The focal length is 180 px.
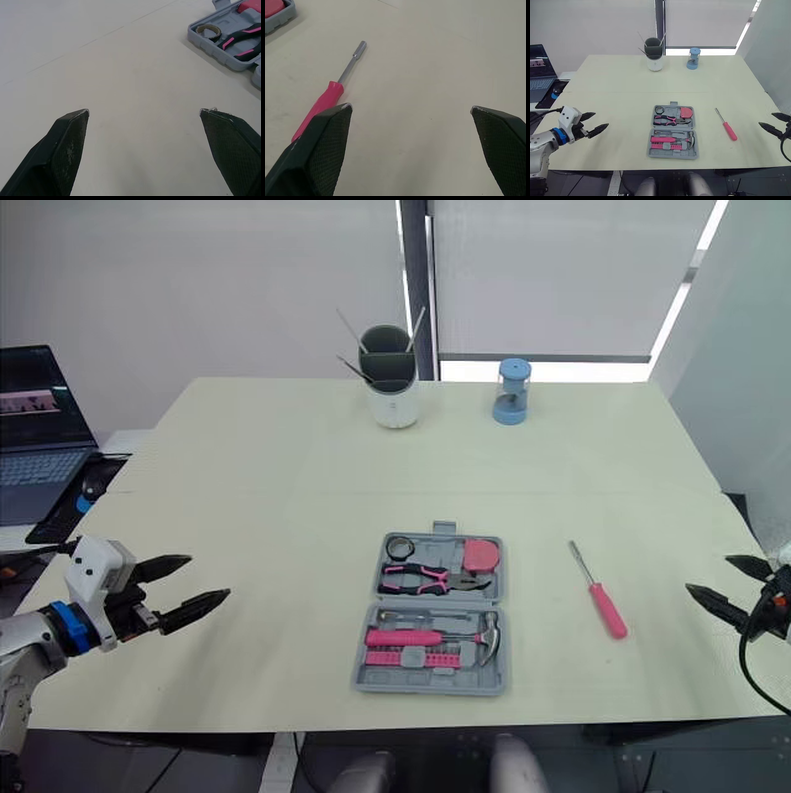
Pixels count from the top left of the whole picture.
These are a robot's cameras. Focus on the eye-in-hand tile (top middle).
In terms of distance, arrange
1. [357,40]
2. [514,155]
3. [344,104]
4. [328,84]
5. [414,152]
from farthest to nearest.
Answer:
[357,40], [328,84], [414,152], [344,104], [514,155]

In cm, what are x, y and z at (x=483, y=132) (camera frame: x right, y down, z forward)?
(4.4, 1.8, 8.8)

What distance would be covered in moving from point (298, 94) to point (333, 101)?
1.76 inches

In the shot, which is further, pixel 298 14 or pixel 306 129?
pixel 298 14

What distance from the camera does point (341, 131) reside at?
8.3 centimetres

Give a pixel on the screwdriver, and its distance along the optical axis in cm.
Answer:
[327,101], 19.9 cm

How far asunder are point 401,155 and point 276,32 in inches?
9.63

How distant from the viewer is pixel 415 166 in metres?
0.168

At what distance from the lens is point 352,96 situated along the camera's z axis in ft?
0.707

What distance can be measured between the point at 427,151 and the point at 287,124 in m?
0.151

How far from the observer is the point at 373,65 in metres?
0.245

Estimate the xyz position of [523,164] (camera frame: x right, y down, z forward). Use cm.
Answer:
(4.5, 2.3, 6.1)

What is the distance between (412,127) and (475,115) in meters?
0.101

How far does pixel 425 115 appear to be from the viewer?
7.88 inches

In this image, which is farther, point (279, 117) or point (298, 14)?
point (298, 14)

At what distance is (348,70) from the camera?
0.765 ft

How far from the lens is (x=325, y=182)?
0.065 metres

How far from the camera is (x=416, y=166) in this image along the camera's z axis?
167 mm
